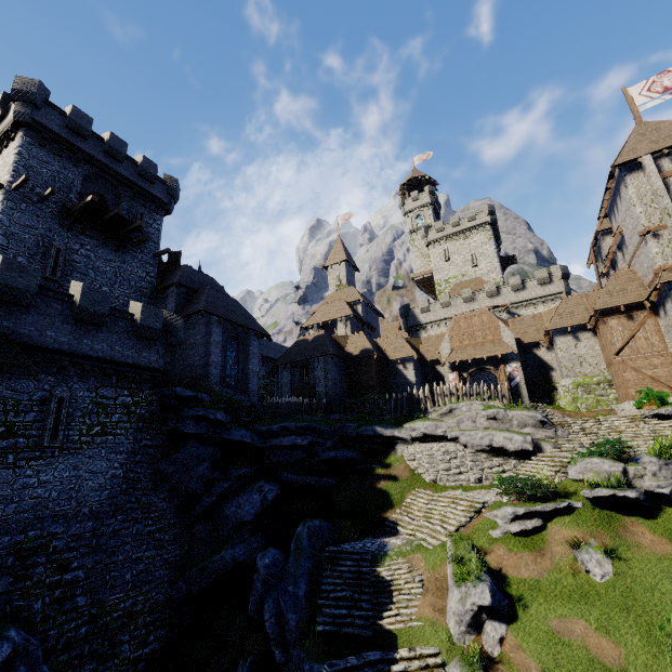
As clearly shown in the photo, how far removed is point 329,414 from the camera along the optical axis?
30.5 metres

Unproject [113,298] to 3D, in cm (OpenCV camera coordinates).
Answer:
(-1577, -267, 2439)

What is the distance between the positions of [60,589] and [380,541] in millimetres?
13988

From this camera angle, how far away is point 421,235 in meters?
59.8

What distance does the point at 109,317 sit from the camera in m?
18.0

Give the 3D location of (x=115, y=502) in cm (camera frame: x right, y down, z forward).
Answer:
(-1074, 812, 1674)

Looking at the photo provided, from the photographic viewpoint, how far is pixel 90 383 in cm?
1688

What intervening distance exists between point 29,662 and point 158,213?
2819 cm

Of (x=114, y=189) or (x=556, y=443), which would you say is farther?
(x=114, y=189)

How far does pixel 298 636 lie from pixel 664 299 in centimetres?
2789

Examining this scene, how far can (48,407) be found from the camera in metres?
15.2

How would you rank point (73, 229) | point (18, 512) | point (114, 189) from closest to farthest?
1. point (18, 512)
2. point (73, 229)
3. point (114, 189)

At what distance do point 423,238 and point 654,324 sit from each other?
39.9m

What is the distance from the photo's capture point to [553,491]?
52.6 ft

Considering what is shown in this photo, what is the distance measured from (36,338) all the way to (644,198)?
1411 inches

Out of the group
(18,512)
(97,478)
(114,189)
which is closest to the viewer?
(18,512)

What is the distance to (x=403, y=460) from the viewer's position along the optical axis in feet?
78.0

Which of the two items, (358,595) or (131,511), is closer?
(358,595)

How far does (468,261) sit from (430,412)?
36.8 meters

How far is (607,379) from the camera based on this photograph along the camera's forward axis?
26124 millimetres

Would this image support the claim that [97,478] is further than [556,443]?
No

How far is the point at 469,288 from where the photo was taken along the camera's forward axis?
1878 inches

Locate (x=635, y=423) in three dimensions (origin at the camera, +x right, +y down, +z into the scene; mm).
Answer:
(17763, 5199, 20626)
